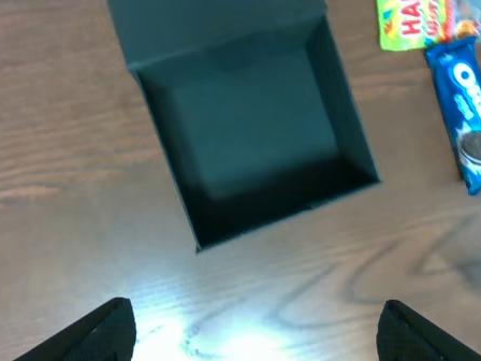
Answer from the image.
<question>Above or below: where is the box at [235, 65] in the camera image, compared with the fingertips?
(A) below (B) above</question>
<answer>(B)</answer>
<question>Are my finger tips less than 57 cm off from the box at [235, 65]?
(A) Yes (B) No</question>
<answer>(A)</answer>
